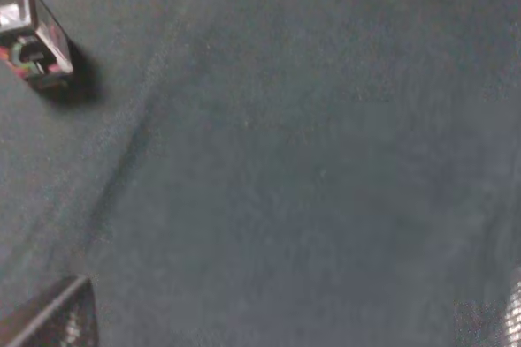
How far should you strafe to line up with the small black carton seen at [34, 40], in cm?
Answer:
Left by 17.6 cm.
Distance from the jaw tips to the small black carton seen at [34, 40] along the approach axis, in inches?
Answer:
About 12.2 in.
